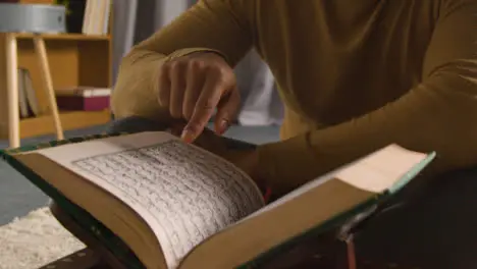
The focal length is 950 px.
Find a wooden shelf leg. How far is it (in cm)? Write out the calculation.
Position in the image: (12, 90)
Edges: (10, 34), (14, 147)
Size in pixels = √((14 - 10)² + (147 - 34)²) = 113 px
True size ≈ 36.0 cm
Distance = focal length · true size / size in pixels = 950 · 36.0 / 113 = 302.7 cm
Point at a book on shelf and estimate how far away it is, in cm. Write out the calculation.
Position in the image: (84, 98)
Edges: (56, 99), (109, 98)
Size in pixels = √((109 - 56)² + (99 - 98)²) = 53 px
True size ≈ 22.2 cm
Distance = focal length · true size / size in pixels = 950 · 22.2 / 53 = 397.9 cm
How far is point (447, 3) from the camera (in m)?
1.30
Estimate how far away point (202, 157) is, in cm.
113.0
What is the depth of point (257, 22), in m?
1.57
